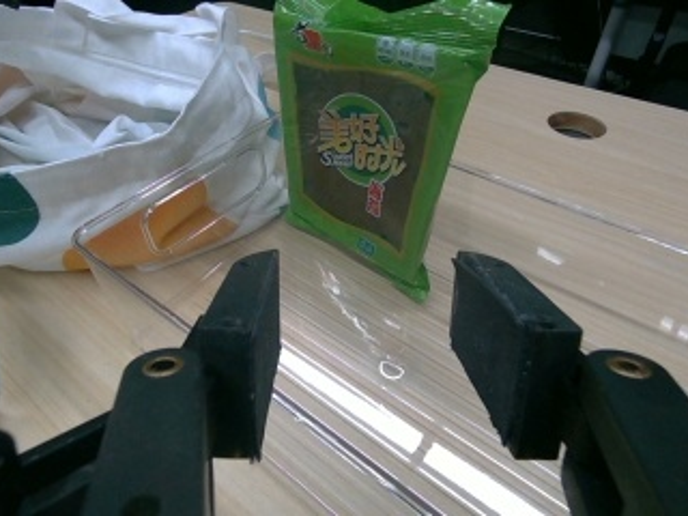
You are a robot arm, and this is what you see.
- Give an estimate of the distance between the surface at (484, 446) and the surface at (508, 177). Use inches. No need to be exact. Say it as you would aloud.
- nine inches
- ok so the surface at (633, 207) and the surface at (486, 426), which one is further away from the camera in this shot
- the surface at (633, 207)
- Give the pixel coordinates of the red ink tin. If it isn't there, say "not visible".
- not visible
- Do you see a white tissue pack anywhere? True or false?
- false
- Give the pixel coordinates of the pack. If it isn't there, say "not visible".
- (368, 140)
